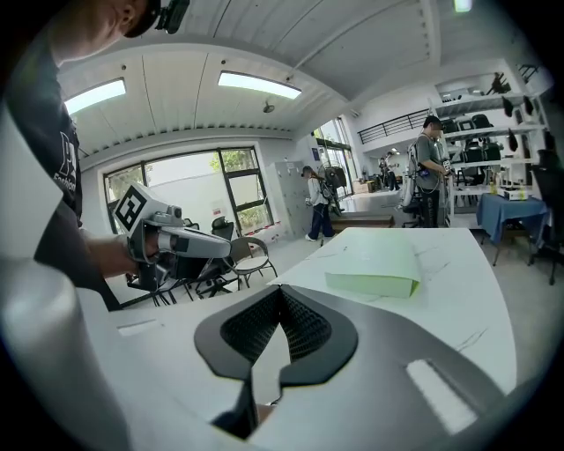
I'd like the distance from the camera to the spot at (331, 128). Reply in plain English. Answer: About 5.0 m.
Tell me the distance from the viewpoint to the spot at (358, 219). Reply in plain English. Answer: It's 2.7 m away.
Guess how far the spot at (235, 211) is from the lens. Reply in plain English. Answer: About 3.0 m from the camera.
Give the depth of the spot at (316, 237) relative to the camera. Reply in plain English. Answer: It's 2.8 m away.
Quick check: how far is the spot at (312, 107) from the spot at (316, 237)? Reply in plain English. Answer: That's roughly 2.9 m.
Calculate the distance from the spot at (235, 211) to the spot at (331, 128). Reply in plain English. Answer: approx 5.4 m
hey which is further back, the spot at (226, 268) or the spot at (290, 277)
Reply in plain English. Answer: The spot at (226, 268), I'd say.
